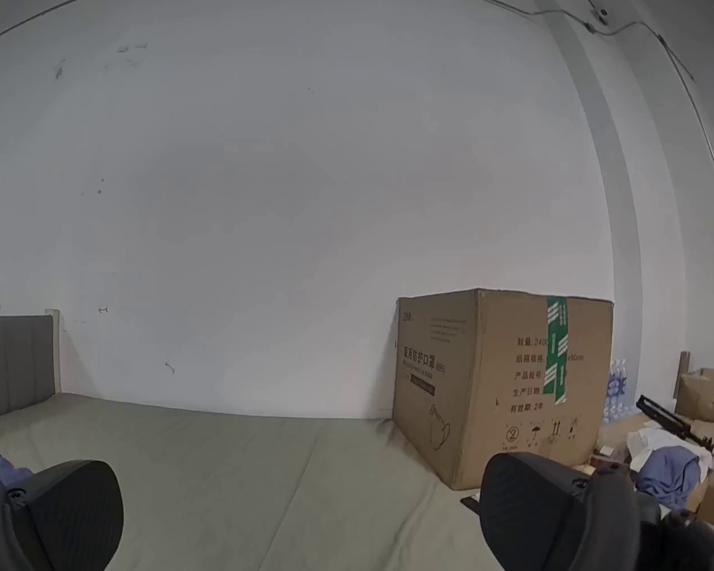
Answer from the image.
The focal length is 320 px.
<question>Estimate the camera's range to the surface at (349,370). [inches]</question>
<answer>49.7 in</answer>
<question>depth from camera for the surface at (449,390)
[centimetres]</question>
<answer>81.4 cm</answer>
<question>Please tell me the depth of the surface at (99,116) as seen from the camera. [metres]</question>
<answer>1.125 m</answer>
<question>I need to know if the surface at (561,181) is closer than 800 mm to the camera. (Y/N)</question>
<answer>N</answer>
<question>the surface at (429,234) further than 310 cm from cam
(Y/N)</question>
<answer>N</answer>
